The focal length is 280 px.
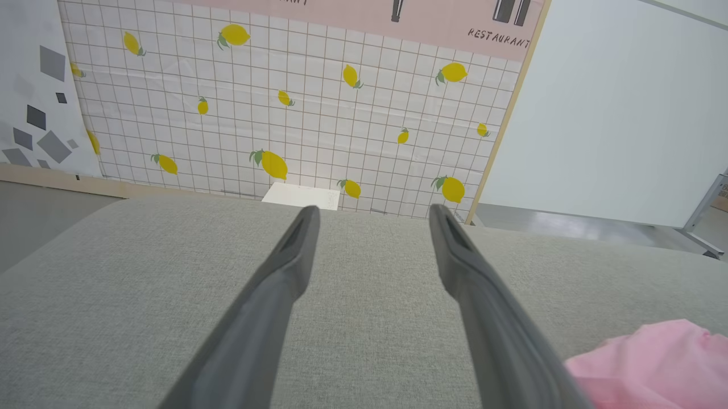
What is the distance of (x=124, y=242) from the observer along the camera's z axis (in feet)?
0.953

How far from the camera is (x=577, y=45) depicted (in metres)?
0.868

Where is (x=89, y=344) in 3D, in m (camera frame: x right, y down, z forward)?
(-0.203, 0.112, 0.190)

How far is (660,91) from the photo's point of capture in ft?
3.068

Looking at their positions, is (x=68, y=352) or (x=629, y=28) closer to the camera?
(x=68, y=352)

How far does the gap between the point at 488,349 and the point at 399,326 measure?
19.2 cm

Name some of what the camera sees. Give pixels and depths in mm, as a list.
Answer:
- garment [654, 363]: 183 mm

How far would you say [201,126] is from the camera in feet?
2.677

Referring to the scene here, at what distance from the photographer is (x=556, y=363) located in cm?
5.4

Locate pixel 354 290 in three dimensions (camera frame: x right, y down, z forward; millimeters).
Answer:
(-10, 94, 267)

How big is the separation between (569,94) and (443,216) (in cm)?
113.8

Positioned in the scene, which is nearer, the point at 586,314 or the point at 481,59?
the point at 586,314

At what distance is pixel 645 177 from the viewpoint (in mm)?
1096

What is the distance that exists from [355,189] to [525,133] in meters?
0.653

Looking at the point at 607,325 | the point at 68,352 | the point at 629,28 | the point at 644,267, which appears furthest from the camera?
the point at 629,28

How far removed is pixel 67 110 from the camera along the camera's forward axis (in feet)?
2.567

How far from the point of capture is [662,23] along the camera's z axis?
0.835 m

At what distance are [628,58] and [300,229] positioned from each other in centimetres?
128.6
